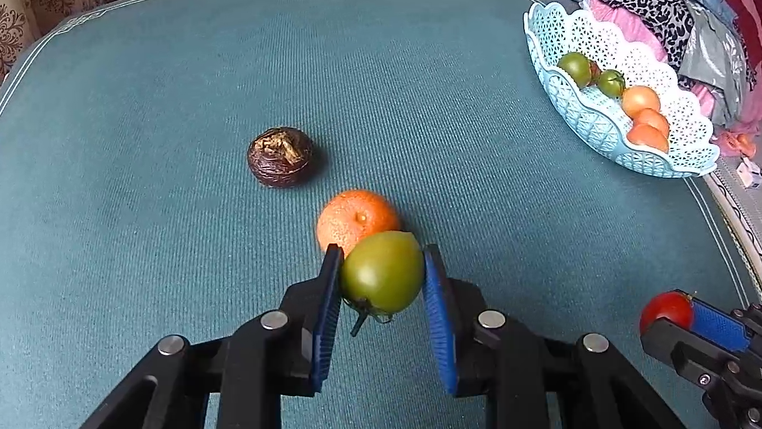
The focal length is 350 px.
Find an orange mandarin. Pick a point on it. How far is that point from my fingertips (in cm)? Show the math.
Where the fingertips would meet: at (379, 259), depth ≈ 13.1 cm
Orange mandarin: at (353, 220), depth ≈ 15.6 cm
Ahead = object depth - fingertip depth = 15.6 - 13.1 = 2.5 cm
Right of the fingertips ≈ -1.2 cm
Down from the fingertips ≈ -1.2 cm
Distance = √(ahead² + right² + down²) = √(2.5² + (-1.2)² + (-1.2)²) = 3.0 cm
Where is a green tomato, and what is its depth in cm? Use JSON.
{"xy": [382, 272], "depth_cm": 10.3}
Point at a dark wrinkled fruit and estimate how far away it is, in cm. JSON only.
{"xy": [280, 157], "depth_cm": 18.3}
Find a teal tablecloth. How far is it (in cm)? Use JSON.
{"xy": [159, 81], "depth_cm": 24.3}
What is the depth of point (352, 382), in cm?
13.6
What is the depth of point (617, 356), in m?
0.056
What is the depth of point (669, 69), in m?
0.260
